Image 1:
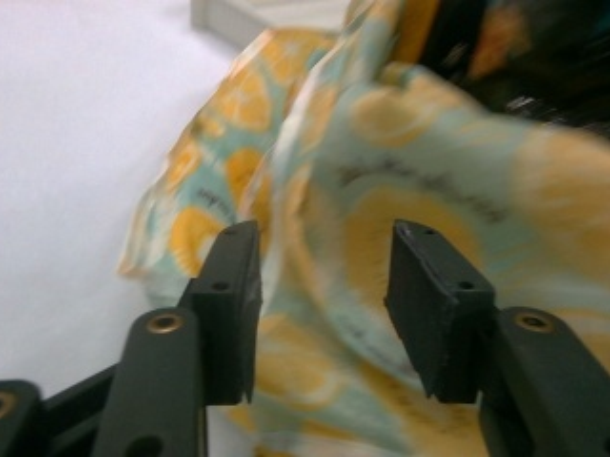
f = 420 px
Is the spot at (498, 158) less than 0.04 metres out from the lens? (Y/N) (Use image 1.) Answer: N
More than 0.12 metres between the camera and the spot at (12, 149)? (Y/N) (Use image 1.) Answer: Y
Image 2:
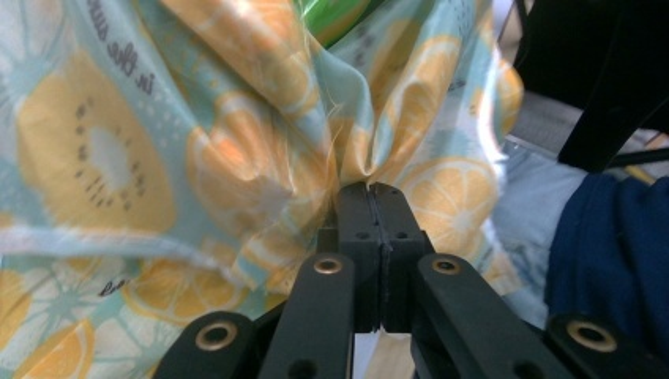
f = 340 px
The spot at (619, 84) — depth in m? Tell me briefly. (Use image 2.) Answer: About 0.421 metres.
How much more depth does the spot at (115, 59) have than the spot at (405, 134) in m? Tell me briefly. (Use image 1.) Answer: Close to 0.210 metres.
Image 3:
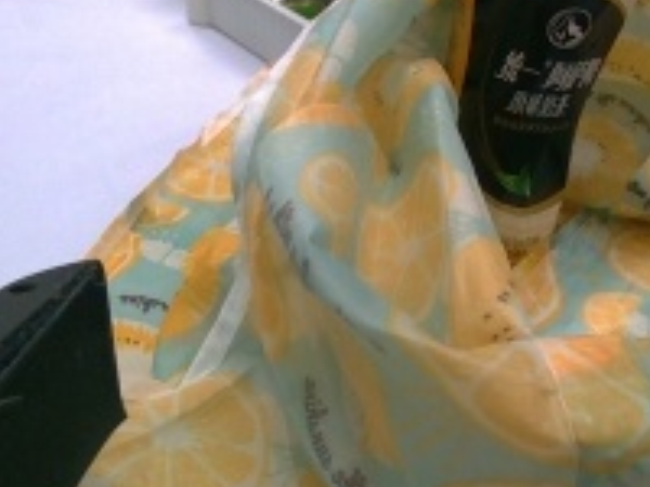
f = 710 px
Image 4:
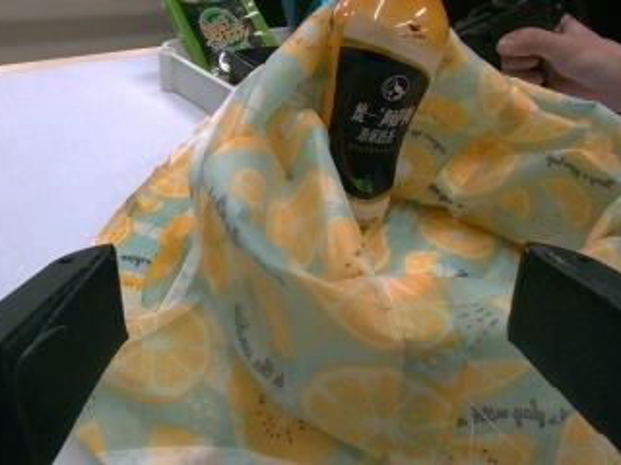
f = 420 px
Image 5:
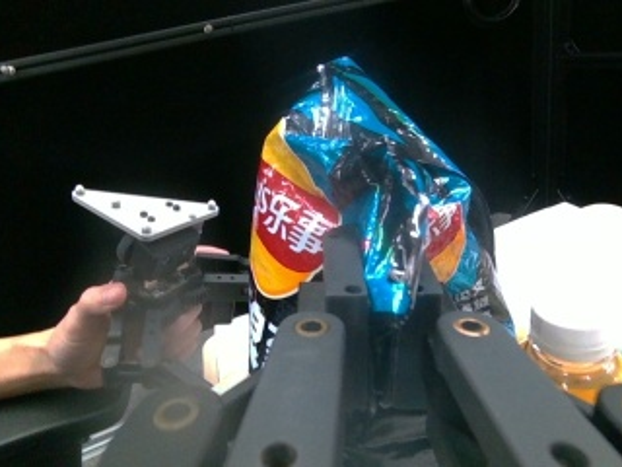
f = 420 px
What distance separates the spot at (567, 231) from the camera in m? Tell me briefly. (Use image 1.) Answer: Around 0.090 metres.
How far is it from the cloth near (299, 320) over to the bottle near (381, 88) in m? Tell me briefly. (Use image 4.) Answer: Straight line: 0.131 metres.
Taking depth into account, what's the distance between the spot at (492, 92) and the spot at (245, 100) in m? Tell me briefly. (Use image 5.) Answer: Best guess: 0.873 metres.
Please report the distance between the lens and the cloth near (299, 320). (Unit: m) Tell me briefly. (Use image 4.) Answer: It's roughly 0.114 metres from the lens.
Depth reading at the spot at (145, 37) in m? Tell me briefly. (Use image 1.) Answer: It's about 0.361 metres away.
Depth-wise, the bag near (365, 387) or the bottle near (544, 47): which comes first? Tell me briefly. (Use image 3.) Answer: That would be the bag.
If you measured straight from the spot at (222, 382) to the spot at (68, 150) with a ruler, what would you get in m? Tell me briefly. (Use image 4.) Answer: It comes to 0.236 metres.
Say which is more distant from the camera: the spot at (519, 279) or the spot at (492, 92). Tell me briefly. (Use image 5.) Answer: The spot at (492, 92) is more distant.
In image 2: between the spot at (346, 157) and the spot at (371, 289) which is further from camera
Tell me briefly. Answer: The spot at (346, 157), I'd say.
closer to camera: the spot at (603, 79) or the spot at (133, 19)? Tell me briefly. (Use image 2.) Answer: The spot at (133, 19), I think.
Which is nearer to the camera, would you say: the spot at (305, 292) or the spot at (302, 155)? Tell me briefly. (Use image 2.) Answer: The spot at (305, 292), by the look of it.
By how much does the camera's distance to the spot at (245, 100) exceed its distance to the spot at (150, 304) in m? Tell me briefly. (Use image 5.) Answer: by 0.922 metres
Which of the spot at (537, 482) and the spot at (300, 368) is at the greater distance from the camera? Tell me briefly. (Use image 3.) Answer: The more distant is the spot at (300, 368).
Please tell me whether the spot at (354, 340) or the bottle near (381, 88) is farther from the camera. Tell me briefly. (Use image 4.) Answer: The bottle near (381, 88) is farther.
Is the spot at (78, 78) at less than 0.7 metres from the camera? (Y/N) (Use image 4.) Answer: Y
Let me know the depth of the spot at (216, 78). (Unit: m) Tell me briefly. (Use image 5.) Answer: I'd estimate 1.172 metres.
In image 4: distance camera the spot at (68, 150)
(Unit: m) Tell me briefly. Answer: Close to 0.292 metres.
